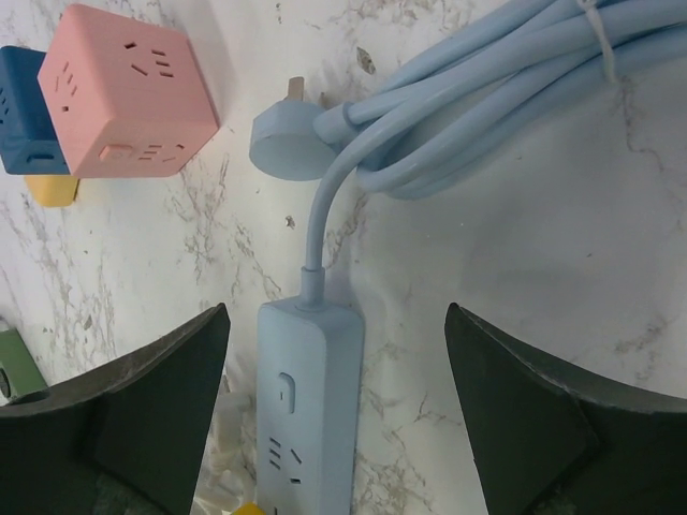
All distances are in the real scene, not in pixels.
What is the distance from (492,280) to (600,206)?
42 millimetres

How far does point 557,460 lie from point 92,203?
367 millimetres

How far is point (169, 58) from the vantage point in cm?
21.5

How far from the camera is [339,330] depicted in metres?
0.17

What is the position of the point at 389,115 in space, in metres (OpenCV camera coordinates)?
(0.016, -0.047, 0.138)

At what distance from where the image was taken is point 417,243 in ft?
0.55

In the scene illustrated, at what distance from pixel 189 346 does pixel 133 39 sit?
0.17m

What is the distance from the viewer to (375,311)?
185mm

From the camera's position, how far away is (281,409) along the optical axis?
19.0cm

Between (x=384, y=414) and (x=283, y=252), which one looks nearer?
(x=384, y=414)

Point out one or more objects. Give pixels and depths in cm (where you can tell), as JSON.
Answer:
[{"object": "coiled blue cable", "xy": [482, 87]}, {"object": "pink cube", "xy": [118, 92], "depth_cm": 18.8}]

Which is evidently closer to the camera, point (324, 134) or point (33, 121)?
point (324, 134)

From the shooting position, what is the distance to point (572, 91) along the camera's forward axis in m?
0.12

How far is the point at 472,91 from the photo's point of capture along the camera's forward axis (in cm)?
12.6

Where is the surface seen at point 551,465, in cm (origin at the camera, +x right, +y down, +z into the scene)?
(3.8, 3.7, 7.5)

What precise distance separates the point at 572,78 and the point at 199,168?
0.20m

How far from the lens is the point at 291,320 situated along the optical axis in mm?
176

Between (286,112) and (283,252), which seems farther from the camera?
(283,252)
